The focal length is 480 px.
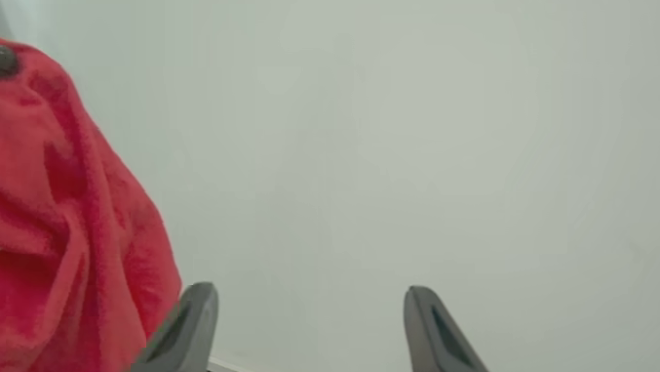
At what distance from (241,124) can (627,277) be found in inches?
23.19

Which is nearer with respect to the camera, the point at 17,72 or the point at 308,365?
the point at 17,72

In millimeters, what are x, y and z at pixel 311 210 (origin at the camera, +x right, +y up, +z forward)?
(-31, -39, 759)

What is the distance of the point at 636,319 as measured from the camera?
1.957 ft

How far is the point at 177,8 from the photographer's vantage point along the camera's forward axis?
0.797 meters

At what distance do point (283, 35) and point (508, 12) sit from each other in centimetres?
30.6

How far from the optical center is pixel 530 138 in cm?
62.0

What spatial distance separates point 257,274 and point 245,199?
0.435 feet

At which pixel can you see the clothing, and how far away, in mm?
(24,269), 179 mm

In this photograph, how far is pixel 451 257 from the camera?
2.234 ft

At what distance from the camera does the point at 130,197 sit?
22.5 cm

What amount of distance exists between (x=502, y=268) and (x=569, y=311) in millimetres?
105

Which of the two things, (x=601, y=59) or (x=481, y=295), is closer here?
(x=601, y=59)

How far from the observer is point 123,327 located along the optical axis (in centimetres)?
19.9

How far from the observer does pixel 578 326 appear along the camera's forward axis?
62.5 centimetres

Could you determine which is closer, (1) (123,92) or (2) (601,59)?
(2) (601,59)

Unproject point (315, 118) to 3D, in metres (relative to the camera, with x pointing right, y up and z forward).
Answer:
(-0.023, 0.097, 0.733)

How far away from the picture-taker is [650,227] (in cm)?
57.8
